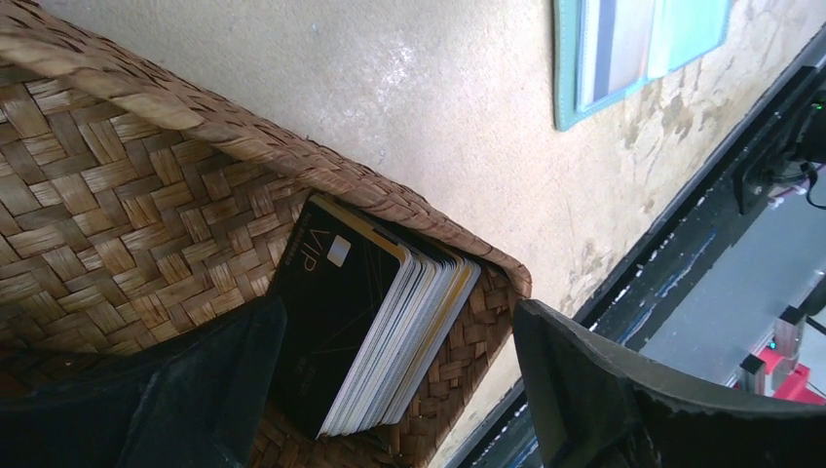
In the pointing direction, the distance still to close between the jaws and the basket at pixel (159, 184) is 3.0 centimetres.
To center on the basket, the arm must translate left.
